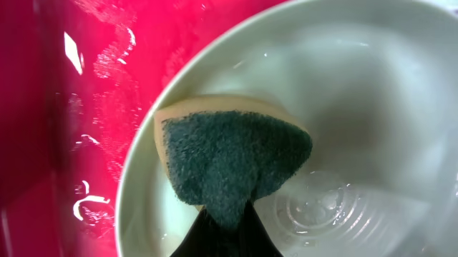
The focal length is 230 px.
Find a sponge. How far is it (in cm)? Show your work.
Position in the image: (234, 145)
Opposite edges: (183, 101), (270, 193)
Size in the image = √((270 − 183)² + (193 − 101)²) = 127 px
Real size ≈ 4.8 cm
Distance = focal length × real size ÷ size in the image = 230 × 4.8 ÷ 127 = 8.7 cm
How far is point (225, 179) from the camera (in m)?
0.080
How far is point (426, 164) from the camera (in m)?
0.117
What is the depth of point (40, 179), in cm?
9.6
